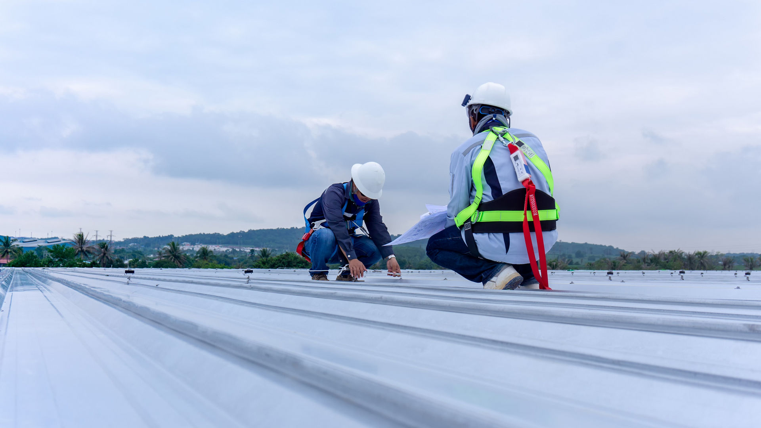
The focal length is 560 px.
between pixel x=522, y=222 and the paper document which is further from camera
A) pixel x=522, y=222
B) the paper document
B
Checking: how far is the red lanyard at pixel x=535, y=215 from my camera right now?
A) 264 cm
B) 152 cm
A
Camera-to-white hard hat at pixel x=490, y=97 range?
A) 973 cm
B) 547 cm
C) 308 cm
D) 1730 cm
C
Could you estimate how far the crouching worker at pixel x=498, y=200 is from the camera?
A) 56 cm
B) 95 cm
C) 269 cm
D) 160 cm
C
